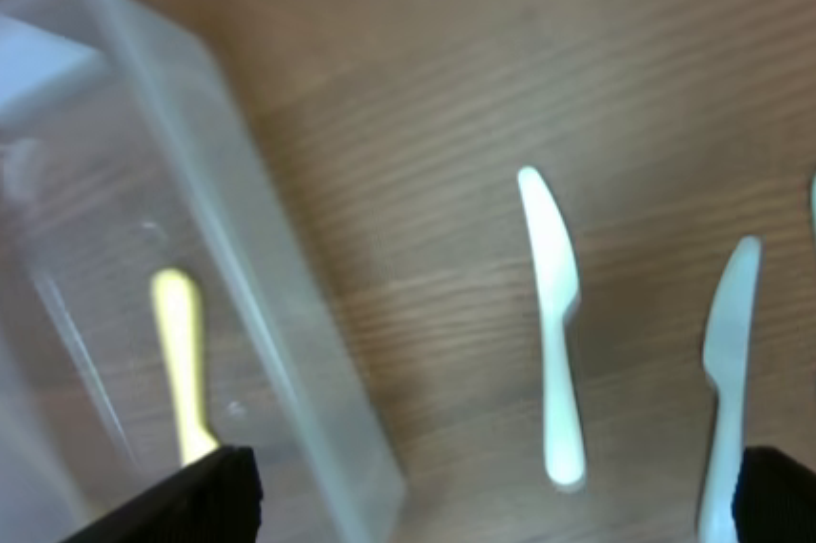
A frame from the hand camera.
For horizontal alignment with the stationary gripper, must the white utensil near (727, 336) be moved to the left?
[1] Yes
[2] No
1
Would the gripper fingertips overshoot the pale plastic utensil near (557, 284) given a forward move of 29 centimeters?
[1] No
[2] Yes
2
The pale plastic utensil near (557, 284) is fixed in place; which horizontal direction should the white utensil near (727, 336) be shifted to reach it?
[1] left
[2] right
1
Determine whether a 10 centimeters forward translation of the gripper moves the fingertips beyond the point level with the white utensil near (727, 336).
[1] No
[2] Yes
1
